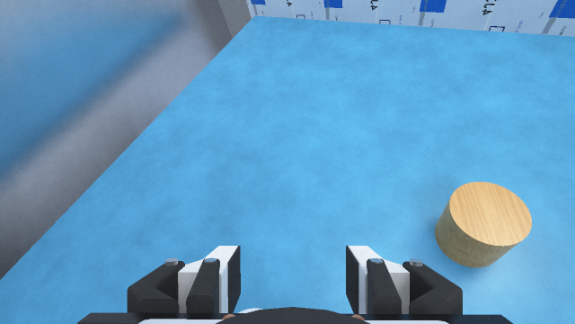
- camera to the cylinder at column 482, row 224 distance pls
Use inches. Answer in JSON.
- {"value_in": 9.4}
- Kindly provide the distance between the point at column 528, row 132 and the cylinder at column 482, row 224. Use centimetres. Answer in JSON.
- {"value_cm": 19.8}
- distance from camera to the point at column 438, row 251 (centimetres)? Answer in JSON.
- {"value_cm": 29.1}
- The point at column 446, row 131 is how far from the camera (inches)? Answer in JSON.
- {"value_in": 14.8}
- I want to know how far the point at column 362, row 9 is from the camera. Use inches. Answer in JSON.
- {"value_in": 21.7}
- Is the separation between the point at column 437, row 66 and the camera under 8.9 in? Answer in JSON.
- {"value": false}
